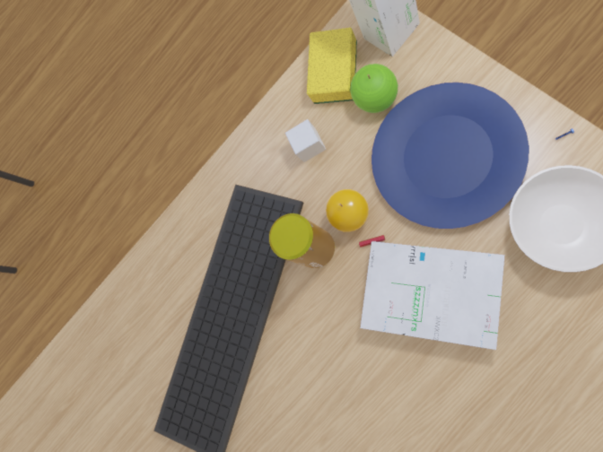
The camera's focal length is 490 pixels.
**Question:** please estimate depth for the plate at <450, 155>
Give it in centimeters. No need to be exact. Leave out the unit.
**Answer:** 75

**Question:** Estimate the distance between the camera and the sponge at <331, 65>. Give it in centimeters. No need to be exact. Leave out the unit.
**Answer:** 81

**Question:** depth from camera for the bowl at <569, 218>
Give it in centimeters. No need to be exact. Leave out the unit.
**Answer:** 68

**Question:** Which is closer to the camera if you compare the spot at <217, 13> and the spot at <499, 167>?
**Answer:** spot at <499, 167>

